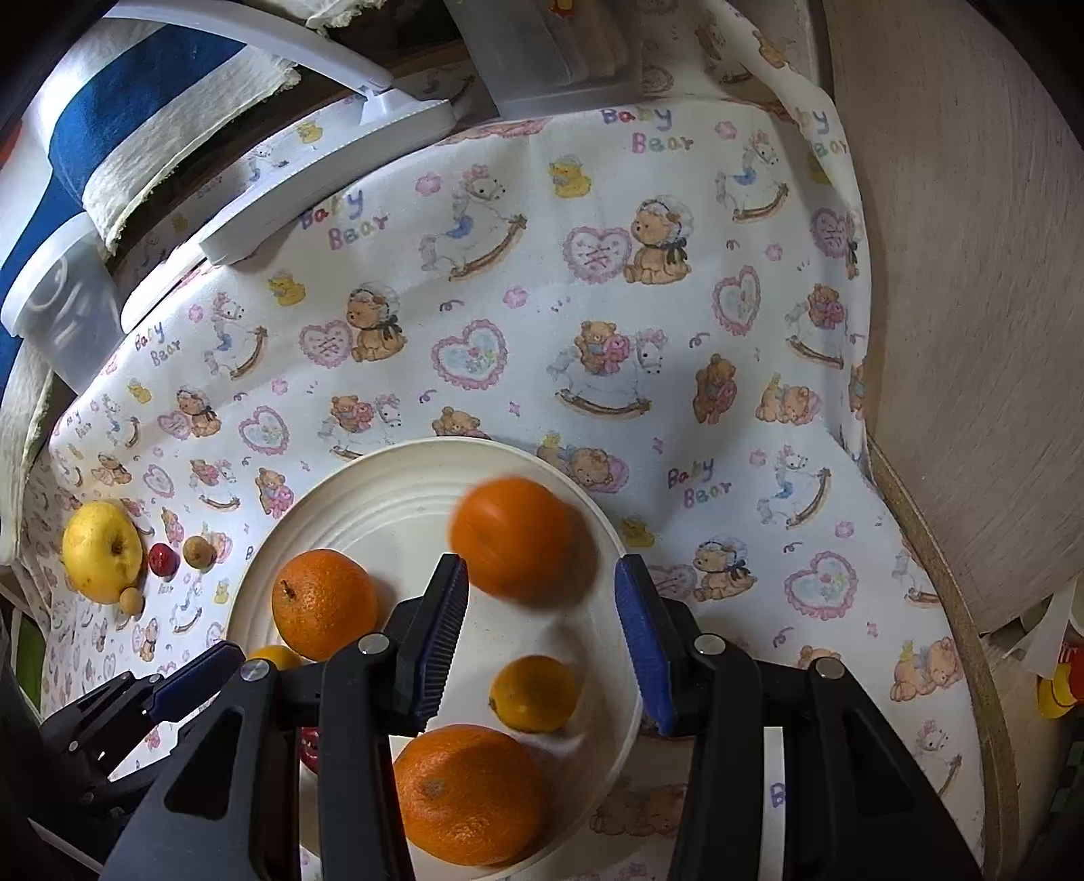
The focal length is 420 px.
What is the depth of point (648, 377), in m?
0.176
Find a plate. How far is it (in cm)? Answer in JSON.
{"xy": [380, 474], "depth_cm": 19.9}
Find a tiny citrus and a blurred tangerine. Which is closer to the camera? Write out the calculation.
Tiny citrus: pixel (532, 692), depth ≈ 11.4 cm
Blurred tangerine: pixel (512, 535), depth ≈ 14.1 cm
Compare the depths: 11.4 < 14.1
Closer to the camera: tiny citrus
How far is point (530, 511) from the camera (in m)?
0.145
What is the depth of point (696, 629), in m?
0.082
